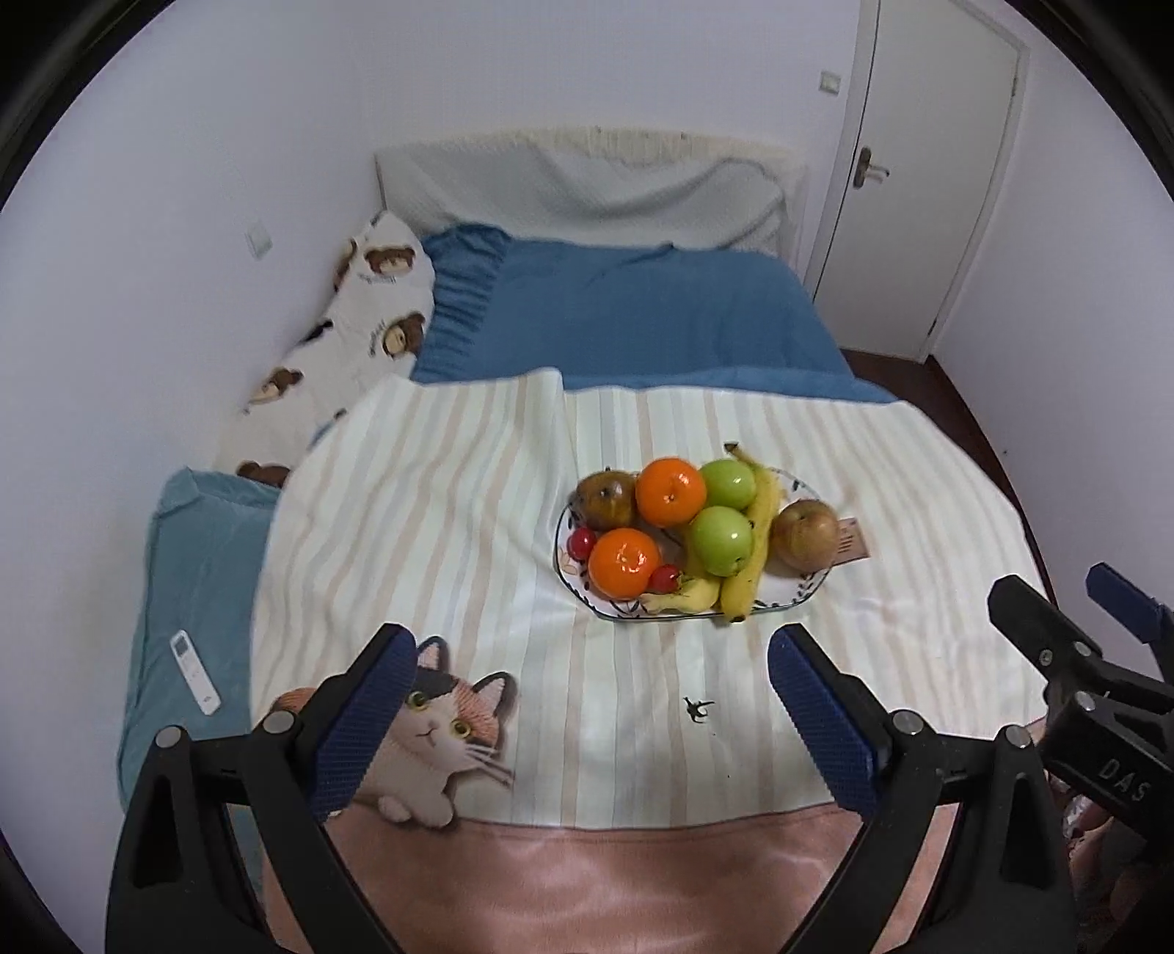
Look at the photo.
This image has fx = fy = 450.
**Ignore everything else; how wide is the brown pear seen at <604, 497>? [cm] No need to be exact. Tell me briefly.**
Probably around 6 centimetres.

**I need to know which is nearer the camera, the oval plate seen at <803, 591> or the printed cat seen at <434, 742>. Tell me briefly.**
Pretty sure it's the printed cat.

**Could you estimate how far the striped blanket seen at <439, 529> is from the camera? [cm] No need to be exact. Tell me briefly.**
Approximately 42 centimetres.

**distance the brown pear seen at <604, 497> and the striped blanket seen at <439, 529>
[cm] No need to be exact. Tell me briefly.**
Straight line: 16 centimetres.

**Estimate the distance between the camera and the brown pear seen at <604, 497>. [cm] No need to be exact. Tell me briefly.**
41 centimetres, roughly.

